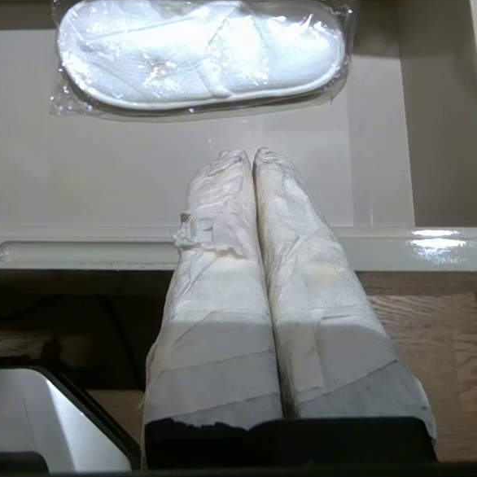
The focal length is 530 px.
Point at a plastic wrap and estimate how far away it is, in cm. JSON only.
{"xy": [183, 46], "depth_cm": 50.2}
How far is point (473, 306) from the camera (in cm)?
84.8
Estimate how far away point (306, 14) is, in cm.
49.8
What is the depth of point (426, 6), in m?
0.469
